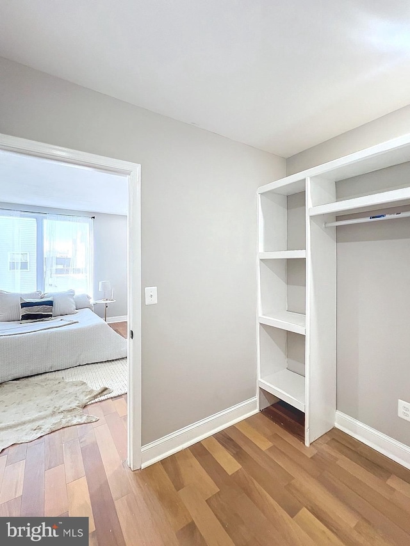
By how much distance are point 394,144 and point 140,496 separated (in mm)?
2613

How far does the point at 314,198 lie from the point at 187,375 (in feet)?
5.68

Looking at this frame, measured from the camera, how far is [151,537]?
4.23ft

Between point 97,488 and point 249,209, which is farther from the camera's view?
point 249,209

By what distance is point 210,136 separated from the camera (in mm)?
2045

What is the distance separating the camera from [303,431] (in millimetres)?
2107

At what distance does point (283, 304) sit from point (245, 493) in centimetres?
157

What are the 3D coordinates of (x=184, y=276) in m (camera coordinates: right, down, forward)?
(-0.16, 0.03, 1.95)

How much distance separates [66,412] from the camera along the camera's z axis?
7.75 feet

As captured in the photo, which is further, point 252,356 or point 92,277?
point 92,277

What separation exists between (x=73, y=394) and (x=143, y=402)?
4.47ft

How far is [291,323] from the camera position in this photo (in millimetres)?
2090

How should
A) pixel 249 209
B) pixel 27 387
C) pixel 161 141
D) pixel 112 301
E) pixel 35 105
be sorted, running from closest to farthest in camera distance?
1. pixel 35 105
2. pixel 161 141
3. pixel 249 209
4. pixel 27 387
5. pixel 112 301

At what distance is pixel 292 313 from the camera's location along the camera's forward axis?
247 centimetres

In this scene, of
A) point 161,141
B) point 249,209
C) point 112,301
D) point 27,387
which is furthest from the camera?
point 112,301

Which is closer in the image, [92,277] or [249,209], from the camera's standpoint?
[249,209]

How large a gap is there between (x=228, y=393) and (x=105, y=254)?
463 centimetres

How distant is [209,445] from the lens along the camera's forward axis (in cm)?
197

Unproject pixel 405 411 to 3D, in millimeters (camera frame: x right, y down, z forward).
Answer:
(1427, 983, 1770)

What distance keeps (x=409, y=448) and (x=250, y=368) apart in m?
1.22

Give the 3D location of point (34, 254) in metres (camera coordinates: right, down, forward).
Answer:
(-3.46, -0.38, 5.06)

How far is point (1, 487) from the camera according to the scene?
5.22 ft

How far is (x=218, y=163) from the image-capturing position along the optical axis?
210cm
